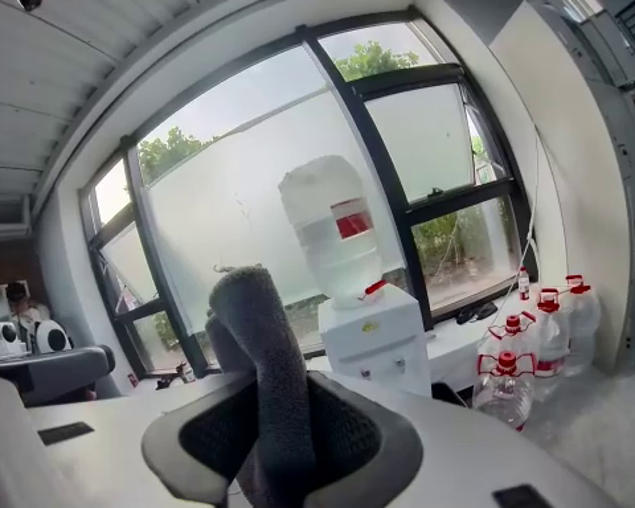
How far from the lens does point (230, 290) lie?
92 mm

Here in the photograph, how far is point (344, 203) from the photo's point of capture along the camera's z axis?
57.8 cm

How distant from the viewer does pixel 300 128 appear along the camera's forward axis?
46.91 inches

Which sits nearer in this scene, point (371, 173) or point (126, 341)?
point (371, 173)

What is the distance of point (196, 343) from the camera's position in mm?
1366

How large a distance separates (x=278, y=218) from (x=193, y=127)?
1.007 metres

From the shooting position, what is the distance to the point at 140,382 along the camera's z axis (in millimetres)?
1330

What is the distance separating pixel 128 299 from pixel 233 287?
2338 mm

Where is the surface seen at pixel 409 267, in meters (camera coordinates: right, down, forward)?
(0.525, 0.072, 1.118)

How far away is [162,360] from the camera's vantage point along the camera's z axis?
58.19 inches

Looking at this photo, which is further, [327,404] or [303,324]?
[303,324]

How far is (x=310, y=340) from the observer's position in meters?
1.308

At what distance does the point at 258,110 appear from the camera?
1196mm

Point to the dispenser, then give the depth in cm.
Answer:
[382,335], 55.2 cm

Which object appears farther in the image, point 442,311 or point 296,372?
point 442,311

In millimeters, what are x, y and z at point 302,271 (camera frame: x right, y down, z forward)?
(-95, 113, 1268)

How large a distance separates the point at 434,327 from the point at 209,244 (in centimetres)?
160.0

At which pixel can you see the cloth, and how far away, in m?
(265,367), 0.079 m

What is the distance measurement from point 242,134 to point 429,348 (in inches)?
68.38
